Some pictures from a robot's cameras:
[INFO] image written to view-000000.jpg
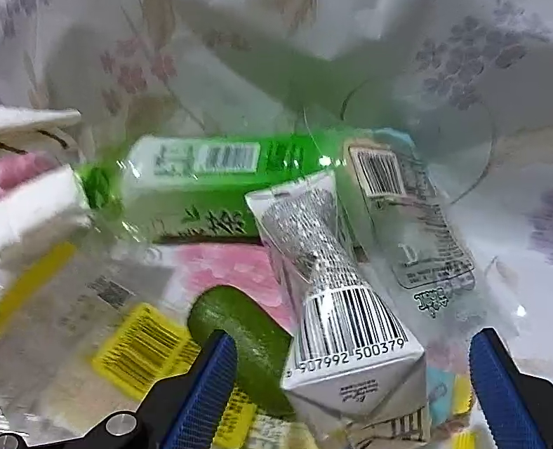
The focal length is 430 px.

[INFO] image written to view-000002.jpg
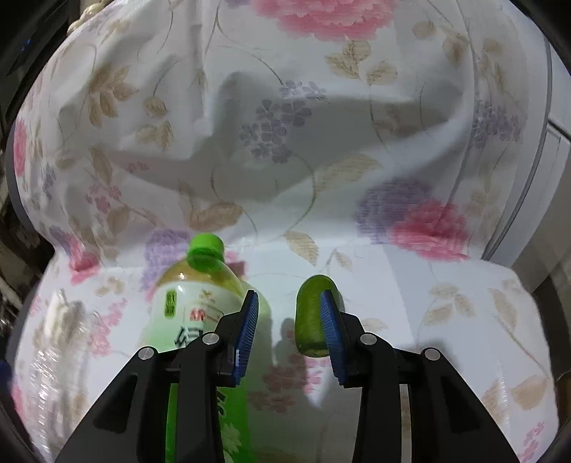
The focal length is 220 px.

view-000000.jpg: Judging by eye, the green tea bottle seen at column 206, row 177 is 9.3 in from the camera.
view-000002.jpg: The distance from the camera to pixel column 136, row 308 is 6.8 in.
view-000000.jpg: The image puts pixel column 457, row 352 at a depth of 7.5 in.
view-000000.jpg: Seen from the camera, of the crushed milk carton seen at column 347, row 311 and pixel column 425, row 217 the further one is pixel column 425, row 217.
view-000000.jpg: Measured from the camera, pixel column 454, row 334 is 7.8 in away.
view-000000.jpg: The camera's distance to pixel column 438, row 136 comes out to 9.3 in.
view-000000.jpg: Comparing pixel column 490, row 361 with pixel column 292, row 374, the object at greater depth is pixel column 292, row 374.
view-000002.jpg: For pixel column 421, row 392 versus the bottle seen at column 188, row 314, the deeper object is the bottle seen at column 188, row 314.
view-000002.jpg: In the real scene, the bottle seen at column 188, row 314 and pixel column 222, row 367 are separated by 1.7 in, point to point.
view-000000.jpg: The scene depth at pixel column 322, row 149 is 8.6 in.
